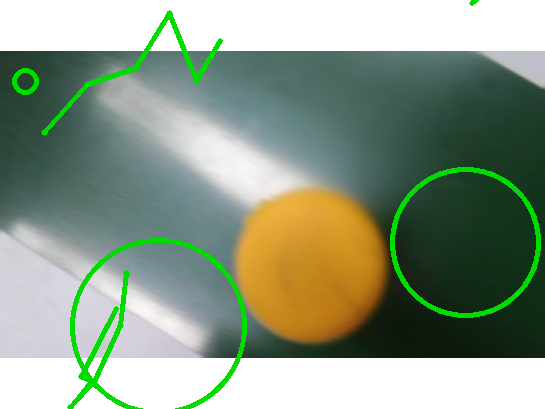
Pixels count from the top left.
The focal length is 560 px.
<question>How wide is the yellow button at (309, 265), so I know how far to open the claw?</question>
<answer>0.044 m</answer>
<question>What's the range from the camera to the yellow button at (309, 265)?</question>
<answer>0.155 m</answer>
